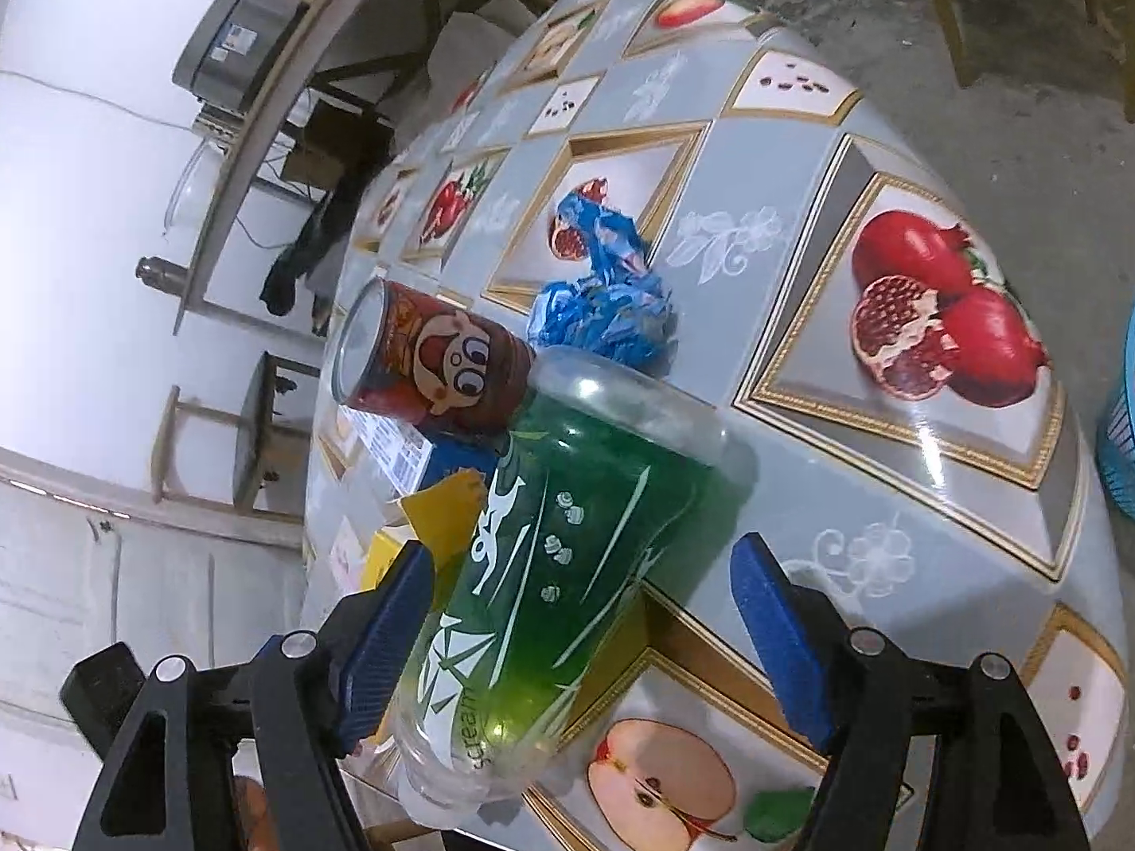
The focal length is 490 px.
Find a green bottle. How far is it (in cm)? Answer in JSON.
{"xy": [613, 454], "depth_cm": 13.5}
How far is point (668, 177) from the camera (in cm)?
23.0
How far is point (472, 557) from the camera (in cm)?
16.2
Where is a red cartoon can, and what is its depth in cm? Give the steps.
Pixel: (431, 365)
Opposite edges: (411, 424), (452, 305)
Size in pixels = √((452 - 411)² + (424 - 305)²) = 126 px
Actual size ≈ 6.0 cm
Distance = focal length · actual size / size in pixels = 490 · 6.0 / 126 = 23.3 cm
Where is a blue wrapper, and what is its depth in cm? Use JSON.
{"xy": [617, 311], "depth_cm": 18.9}
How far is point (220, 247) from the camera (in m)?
0.831
